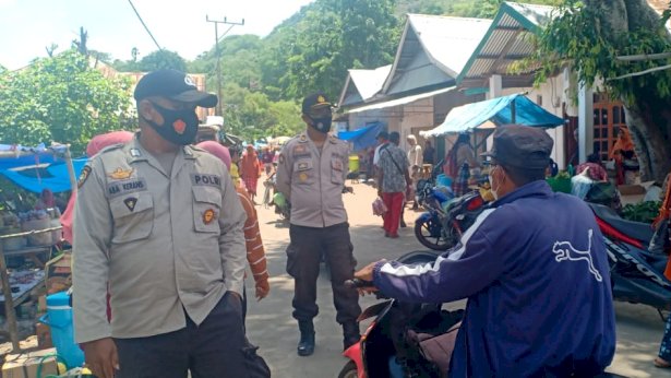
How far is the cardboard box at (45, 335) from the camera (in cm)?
500.0
